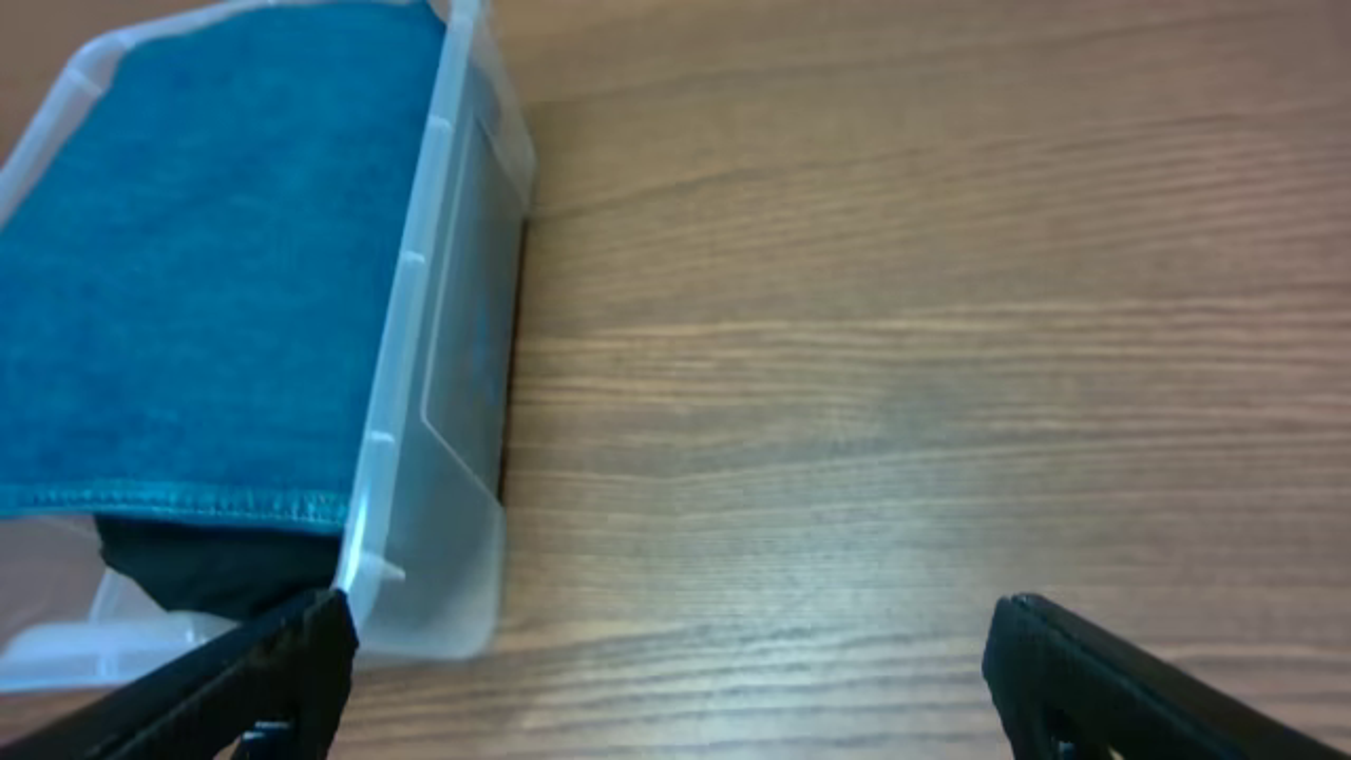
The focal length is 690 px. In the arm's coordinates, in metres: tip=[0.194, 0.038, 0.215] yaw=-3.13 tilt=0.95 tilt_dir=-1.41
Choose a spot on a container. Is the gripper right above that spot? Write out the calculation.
Container: pixel (87, 632)
Spot straight below the gripper: (778, 713)
Error right in the picture ≈ -0.277 m
Error up in the picture ≈ 0.025 m
Picture right, in the arm's axes = (cos(yaw), sin(yaw)) = (cos(-3.13), sin(-3.13)) = (-1.000, -0.012)
Picture up, in the arm's axes = (-sin(yaw), cos(yaw)) = (0.012, -1.000)
Move = error right × picture right + error up × picture up = -0.277 × (-1.000, -0.012) + 0.025 × (0.012, -1.000) = (0.277, -0.022) m
Goal = tip + move = (0.194, 0.038) + (0.277, -0.022) = (0.471, 0.016) m
Length of the move = √(0.277² + (-0.022)²) = 0.278 m
Lined up (within 0.02 m)? 0.278 ≥ 0.02, so no
